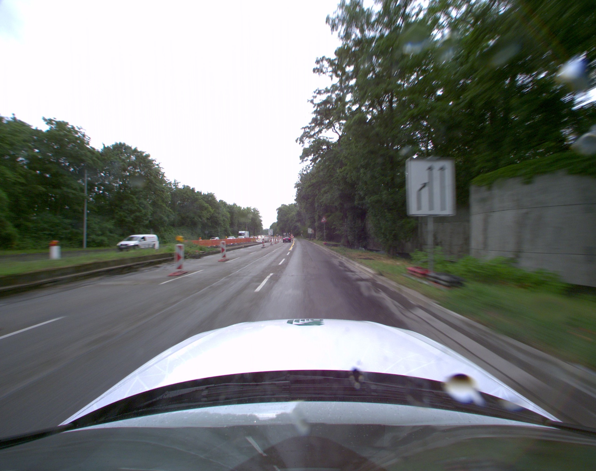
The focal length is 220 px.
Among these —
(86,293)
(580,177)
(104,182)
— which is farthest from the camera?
(104,182)

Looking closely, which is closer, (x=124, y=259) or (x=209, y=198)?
(x=124, y=259)

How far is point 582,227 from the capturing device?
22.2ft

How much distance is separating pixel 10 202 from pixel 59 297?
28425mm

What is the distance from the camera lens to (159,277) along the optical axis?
28.7 ft

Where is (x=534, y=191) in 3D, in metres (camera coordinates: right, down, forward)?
(7.86, -1.43, 7.55)

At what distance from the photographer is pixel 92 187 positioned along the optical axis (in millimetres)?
32344

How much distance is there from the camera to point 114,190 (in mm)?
32688

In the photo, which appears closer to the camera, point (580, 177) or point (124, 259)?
point (580, 177)

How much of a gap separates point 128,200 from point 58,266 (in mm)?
31436

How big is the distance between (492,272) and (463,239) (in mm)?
9434

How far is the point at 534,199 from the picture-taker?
24.8 ft

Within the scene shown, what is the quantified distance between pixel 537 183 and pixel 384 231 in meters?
7.51

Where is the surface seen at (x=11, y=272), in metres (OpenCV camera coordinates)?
(-9.35, 1.22, 7.18)

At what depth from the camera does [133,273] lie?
10561mm

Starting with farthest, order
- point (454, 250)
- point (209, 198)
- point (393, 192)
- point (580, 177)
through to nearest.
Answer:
point (209, 198) > point (454, 250) > point (393, 192) > point (580, 177)

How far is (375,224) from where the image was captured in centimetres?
1461

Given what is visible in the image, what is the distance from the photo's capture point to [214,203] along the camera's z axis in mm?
66019

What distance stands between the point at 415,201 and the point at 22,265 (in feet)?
49.5

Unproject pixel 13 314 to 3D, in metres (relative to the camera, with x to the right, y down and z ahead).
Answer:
(-6.05, 1.67, 4.68)

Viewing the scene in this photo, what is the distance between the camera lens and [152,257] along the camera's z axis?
1351cm

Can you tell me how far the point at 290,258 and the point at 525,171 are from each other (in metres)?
11.8

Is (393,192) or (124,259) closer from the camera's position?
(124,259)
